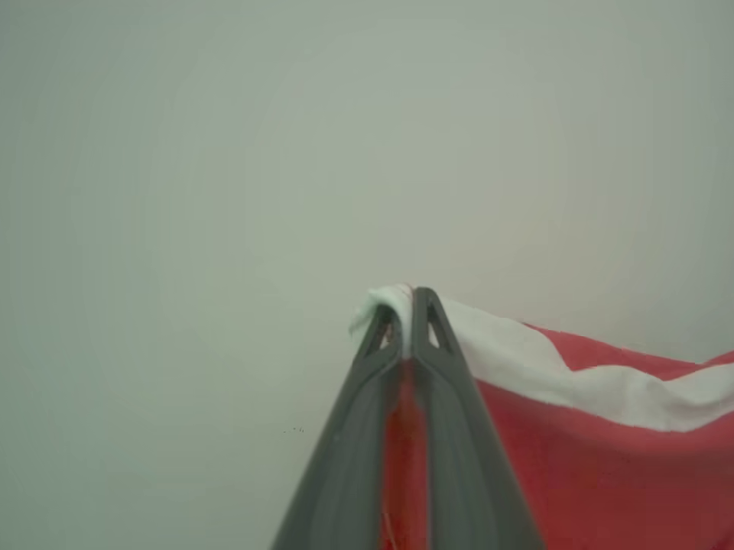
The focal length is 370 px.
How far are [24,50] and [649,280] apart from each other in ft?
1.907

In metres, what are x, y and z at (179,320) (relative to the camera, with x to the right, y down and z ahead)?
(-0.115, 0.028, 0.237)

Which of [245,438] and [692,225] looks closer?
[245,438]

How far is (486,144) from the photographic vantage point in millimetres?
330

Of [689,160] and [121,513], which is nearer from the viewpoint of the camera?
[121,513]

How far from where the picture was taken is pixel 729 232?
37.1 centimetres

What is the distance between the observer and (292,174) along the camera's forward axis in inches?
9.94

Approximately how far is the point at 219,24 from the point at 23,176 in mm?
164

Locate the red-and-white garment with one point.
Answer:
(601, 458)

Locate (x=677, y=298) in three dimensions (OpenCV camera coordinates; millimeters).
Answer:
(358, 26, 390)

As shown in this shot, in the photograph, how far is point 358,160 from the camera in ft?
0.880

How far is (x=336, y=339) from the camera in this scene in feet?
0.877

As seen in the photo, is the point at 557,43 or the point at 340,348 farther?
the point at 557,43

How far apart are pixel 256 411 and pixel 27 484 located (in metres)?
0.132

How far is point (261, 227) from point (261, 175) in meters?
0.033

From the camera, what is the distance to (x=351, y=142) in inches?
10.46

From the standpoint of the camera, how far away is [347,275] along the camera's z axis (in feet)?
0.877

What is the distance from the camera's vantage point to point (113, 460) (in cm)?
23.0
